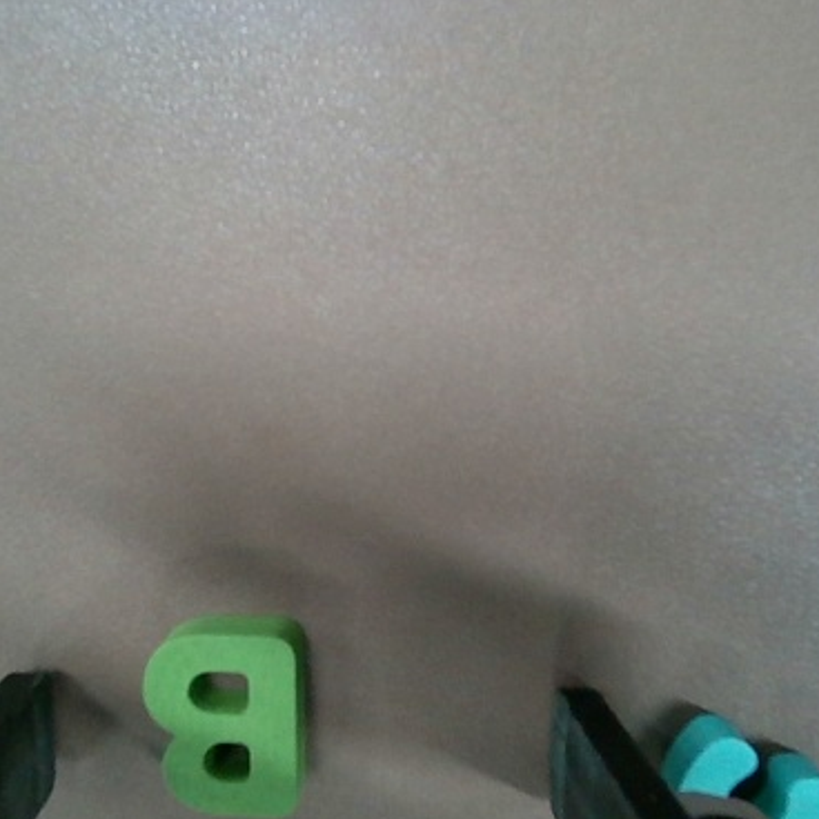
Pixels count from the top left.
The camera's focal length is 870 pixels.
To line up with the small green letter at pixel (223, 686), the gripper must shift left.
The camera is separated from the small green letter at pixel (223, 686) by 0.14 metres.
